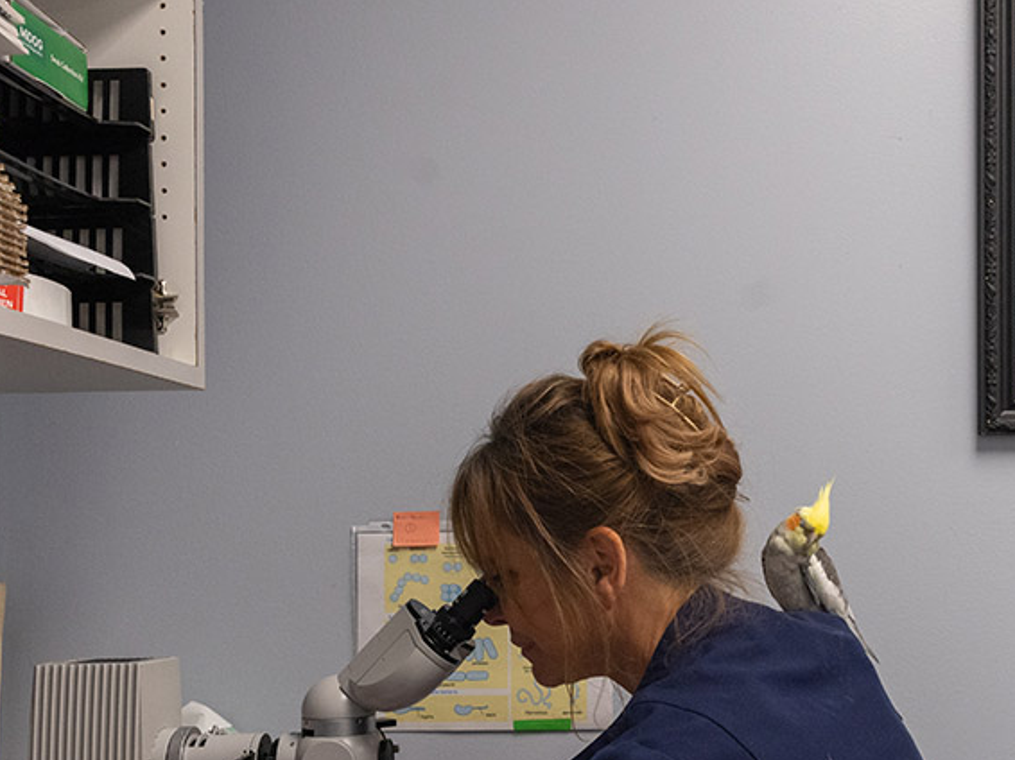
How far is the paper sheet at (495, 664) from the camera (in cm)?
172.7
